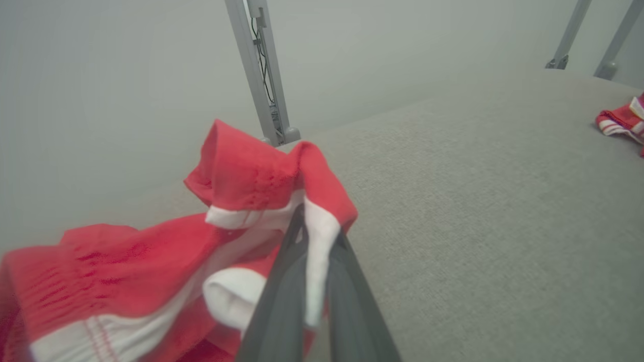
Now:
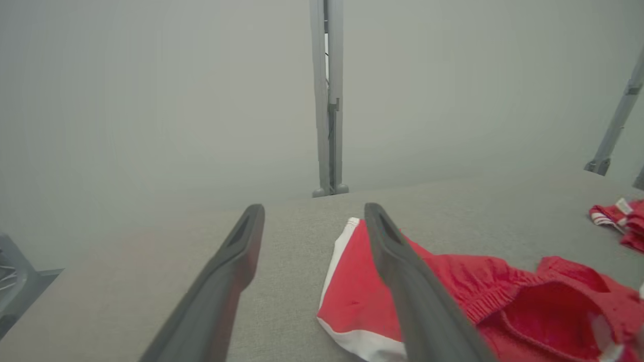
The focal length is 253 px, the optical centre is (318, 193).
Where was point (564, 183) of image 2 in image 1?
[550, 88]
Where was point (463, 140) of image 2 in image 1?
[424, 52]
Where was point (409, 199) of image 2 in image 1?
[377, 138]
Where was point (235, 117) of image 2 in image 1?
[119, 59]
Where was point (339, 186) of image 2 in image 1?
[288, 130]
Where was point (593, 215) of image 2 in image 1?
[601, 124]
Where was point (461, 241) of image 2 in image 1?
[458, 188]
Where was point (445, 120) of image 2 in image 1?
[402, 28]
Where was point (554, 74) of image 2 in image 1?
out of view
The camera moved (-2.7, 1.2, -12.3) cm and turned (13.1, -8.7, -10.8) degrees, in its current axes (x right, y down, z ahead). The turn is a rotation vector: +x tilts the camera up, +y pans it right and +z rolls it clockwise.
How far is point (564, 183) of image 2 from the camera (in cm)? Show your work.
Match in image 1: (550, 88)
Lens distortion: too large to triangulate
Depth ~ 47.8 cm
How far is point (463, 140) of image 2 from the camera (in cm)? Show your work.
Match in image 1: (424, 52)
Lens distortion: small
With the camera's turn undone = (424, 52) rotated by (-13.1, 8.7, 10.8) degrees = (480, 137)
Disparity in x = 480 - 463 = 17 px
Pixels from centre = 480 - 318 = 162 px
Depth = (focal length * move right - pixels from centre * move ahead) / disparity = (253 * (-2.7) - 162 * (-12.3)) / 17 = (-683.1 - (-1992.6)) / 17 = 1309.5 / 17 = 77.0 cm
